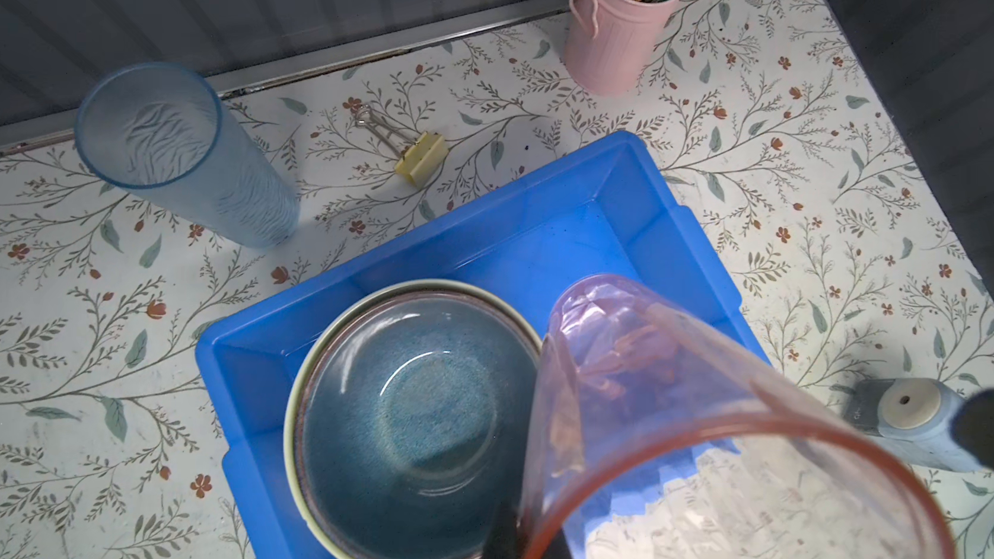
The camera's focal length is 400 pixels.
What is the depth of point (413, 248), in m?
0.301
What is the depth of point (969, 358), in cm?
43.8
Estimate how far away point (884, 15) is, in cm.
52.7
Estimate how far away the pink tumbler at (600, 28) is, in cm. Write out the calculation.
Actual span ≈ 8.7 cm
Opposite edges: (572, 15), (652, 53)
Span in pixels = √((652 - 572)² + (53 - 15)²) = 89 px
Distance = focal length × actual span / span in pixels = 400 × 8.7 / 89 = 39.1 cm
